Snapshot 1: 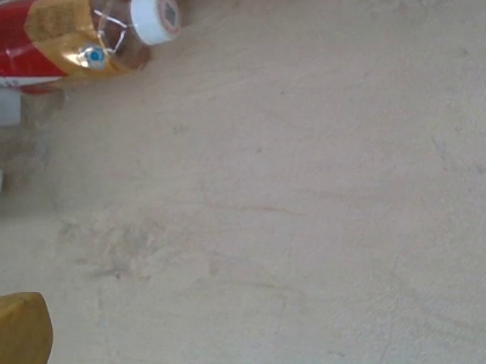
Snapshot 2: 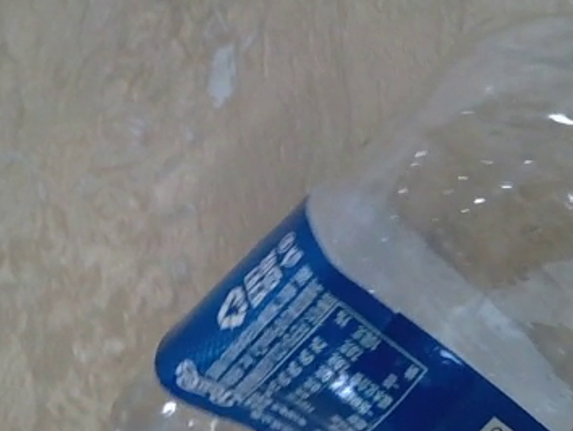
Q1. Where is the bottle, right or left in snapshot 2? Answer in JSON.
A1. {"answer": "right"}

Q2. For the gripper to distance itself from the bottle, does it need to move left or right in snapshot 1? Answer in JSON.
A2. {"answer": "right"}

